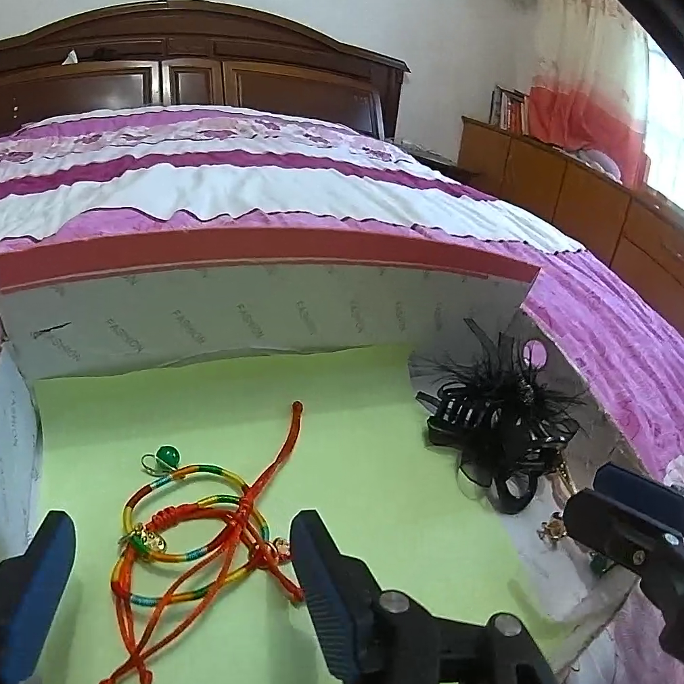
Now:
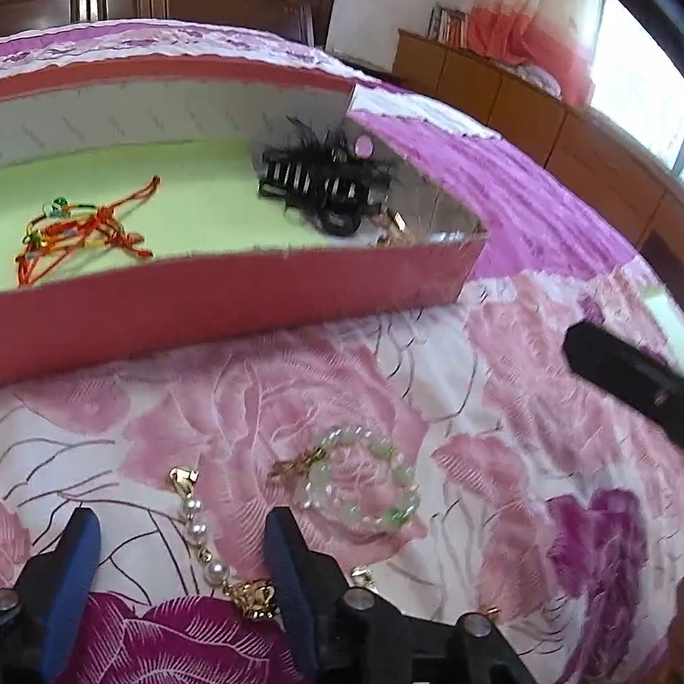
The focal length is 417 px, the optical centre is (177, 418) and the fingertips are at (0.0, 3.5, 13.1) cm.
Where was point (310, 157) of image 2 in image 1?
[496, 395]
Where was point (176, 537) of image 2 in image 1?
out of view
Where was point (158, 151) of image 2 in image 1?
[303, 360]
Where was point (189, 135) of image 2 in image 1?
[345, 339]
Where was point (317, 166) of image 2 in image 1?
[503, 411]
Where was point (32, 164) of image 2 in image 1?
[125, 374]
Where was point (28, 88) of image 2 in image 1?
[118, 262]
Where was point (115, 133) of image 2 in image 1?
[247, 334]
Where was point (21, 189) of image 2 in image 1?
[107, 408]
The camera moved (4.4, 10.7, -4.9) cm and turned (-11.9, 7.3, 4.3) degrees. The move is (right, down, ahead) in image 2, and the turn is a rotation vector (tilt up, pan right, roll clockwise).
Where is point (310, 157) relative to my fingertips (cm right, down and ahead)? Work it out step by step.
Same point in image 1: (496, 395)
Lens distortion: too large to triangulate
Depth ≈ 20.9 cm
Right of the camera ≈ 8.1 cm
Down from the camera ≈ -16.0 cm
From the fingertips = (right, down, depth) - fingertips = (8.1, -16.0, 20.9) - (0.0, 3.5, 13.1) = (8.1, -19.5, 7.8) cm
Is that point where the fingertips would close? no
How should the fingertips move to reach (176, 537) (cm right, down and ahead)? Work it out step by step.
Same point in image 1: out of view, so can't triangulate
Depth ≈ 12.3 cm
Right of the camera = (x - centre x) * depth / focal length = (176 - 177) * 12.3 / 417 = 0.0 cm
Down from the camera = (y - centre y) * depth / focal length = (537 - 418) * 12.3 / 417 = 3.5 cm
From the fingertips = (right, down, depth) - fingertips = (0.0, 3.5, 12.3) - (0.0, 3.5, 13.1) = (0.0, 0.0, -0.8) cm
Is that point where the fingertips would close? yes
